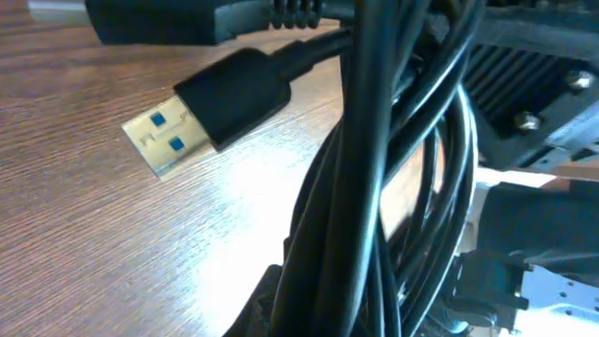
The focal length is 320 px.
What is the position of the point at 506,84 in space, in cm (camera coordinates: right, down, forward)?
(8.3, -3.4, 12.6)

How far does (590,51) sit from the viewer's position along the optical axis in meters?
0.10

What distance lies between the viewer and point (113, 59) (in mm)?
180

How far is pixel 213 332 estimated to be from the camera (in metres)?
0.25

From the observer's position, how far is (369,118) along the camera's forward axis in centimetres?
6.0

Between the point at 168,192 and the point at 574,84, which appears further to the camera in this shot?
the point at 168,192

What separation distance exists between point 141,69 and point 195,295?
15.7 cm

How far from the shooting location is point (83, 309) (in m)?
0.18

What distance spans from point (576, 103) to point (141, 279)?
23.8 cm

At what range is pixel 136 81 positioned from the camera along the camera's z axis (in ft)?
0.62

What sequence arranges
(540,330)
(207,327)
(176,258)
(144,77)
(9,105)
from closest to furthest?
(9,105) < (144,77) < (176,258) < (207,327) < (540,330)

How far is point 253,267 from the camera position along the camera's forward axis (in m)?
0.27

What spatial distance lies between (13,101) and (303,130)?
8.21 inches

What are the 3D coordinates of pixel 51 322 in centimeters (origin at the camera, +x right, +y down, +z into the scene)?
(-13.0, 8.1, 16.8)

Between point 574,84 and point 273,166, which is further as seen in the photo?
point 273,166

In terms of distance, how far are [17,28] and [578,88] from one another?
0.778 feet

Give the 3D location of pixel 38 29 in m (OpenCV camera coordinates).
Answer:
(-0.125, -0.067, 0.155)

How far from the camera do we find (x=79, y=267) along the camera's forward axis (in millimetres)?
175

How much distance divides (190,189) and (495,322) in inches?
14.49

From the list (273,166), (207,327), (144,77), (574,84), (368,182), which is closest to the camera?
(368,182)

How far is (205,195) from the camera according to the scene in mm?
231

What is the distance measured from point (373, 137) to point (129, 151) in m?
0.17
